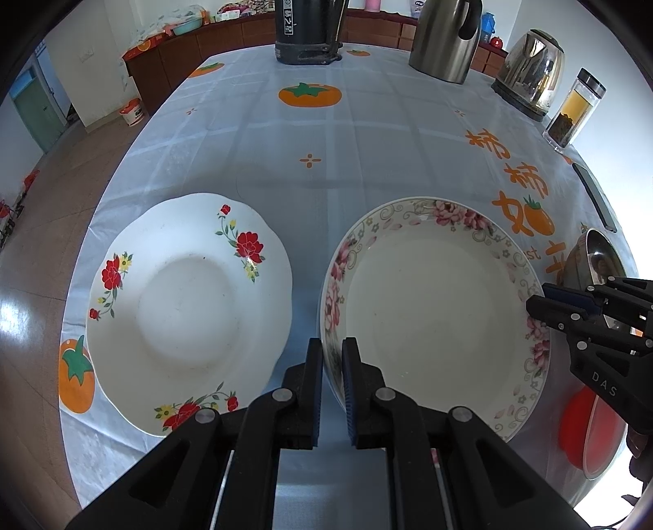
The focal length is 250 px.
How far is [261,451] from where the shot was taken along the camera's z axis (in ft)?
0.166

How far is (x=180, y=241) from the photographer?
0.586 feet

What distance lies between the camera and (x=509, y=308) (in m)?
0.154

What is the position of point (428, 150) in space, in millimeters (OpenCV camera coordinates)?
(114, -150, 245)

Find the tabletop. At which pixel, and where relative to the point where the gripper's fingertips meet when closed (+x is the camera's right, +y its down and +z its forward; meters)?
[367,135], offset (0.044, -0.201, 0.118)

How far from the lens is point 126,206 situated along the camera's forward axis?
21.0cm

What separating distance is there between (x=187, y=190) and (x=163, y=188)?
0.037m

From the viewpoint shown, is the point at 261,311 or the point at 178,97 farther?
the point at 178,97

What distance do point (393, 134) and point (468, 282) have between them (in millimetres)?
197

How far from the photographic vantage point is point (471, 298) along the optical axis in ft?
0.525

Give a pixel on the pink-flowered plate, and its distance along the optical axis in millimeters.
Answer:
[433,310], 157 millimeters

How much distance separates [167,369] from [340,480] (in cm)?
14.5

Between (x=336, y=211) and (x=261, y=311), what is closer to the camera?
(x=261, y=311)

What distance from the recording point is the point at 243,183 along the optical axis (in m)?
0.216

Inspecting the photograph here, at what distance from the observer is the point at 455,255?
0.545 feet

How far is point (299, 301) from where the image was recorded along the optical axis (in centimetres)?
17.5

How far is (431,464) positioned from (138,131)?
2915 mm

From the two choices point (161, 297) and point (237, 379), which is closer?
point (237, 379)

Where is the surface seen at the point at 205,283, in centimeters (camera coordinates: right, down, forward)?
(-9.4, 0.2, 17.5)
